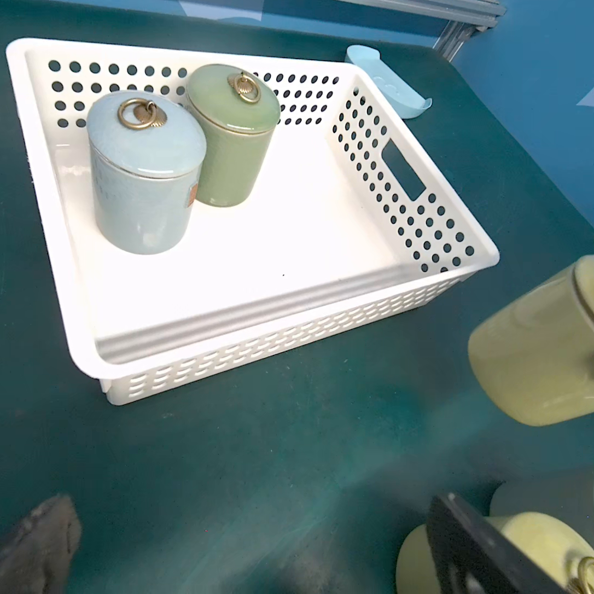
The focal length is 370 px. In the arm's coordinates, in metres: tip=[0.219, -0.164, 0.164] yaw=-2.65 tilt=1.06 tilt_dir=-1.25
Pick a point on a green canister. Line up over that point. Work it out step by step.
Green canister: at (233, 105)
Going straight down, the gripper lands at: (179, 523)
Gap right in the picture ≈ 0.002 m
Gap up in the picture ≈ 0.253 m
Picture right, in the arm's axes = (cos(yaw), sin(yaw)) = (cos(-2.65), sin(-2.65)) = (-0.882, -0.472)
Picture up, in the arm's axes = (-sin(yaw), cos(yaw)) = (0.472, -0.882)
Move = gap right · picture right + gap up · picture up = 0.002 · (-0.882, -0.472) + 0.253 · (0.472, -0.882) = (0.118, -0.224) m
Target = tip + move = (0.219, -0.164) + (0.118, -0.224) = (0.337, -0.388) m
Length of the move = √(0.118² + (-0.224)²) = 0.253 m
Lined up before moving (within 0.02 m)? 0.253 ≥ 0.02, so no
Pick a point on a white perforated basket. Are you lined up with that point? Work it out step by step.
White perforated basket: at (331, 253)
Going straight down, the gripper lands at: (179, 523)
Gap right in the picture ≈ 0.125 m
Gap up in the picture ≈ 0.212 m
Picture right, in the arm's axes = (cos(yaw), sin(yaw)) = (cos(-2.65), sin(-2.65)) = (-0.882, -0.472)
Picture up, in the arm's axes = (-sin(yaw), cos(yaw)) = (0.472, -0.882)
Move = gap right · picture right + gap up · picture up = 0.125 · (-0.882, -0.472) + 0.212 · (0.472, -0.882) = (-0.010, -0.246) m
Target = tip + move = (0.219, -0.164) + (-0.010, -0.246) = (0.209, -0.410) m
Length of the move = √((-0.010)² + (-0.246)²) = 0.246 m
Lined up (within 0.02 m)? 0.246 ≥ 0.02, so no
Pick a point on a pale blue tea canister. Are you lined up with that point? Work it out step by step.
Pale blue tea canister: at (145, 137)
Going straight down, the gripper lands at: (179, 523)
Gap right in the picture ≈ -0.054 m
Gap up in the picture ≈ 0.194 m
Picture right, in the arm's axes = (cos(yaw), sin(yaw)) = (cos(-2.65), sin(-2.65)) = (-0.882, -0.472)
Picture up, in the arm's axes = (-sin(yaw), cos(yaw)) = (0.472, -0.882)
Move = gap right · picture right + gap up · picture up = -0.054 · (-0.882, -0.472) + 0.194 · (0.472, -0.882) = (0.139, -0.146) m
Target = tip + move = (0.219, -0.164) + (0.139, -0.146) = (0.358, -0.310) m
Length of the move = √(0.139² + (-0.146)²) = 0.202 m
Lined up (within 0.02 m)? 0.202 ≥ 0.02, so no
